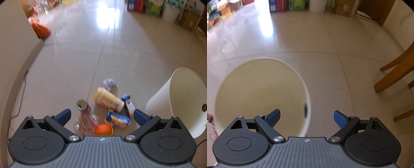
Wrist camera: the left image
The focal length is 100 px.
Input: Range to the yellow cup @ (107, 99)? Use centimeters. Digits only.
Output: 42.6
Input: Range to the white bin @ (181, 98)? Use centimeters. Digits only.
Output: 35.4
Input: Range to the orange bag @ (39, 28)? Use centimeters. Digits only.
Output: 61.1
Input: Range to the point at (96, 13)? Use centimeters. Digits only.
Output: 87.6
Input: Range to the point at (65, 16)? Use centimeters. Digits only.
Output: 91.3
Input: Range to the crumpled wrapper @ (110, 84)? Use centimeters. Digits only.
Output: 50.1
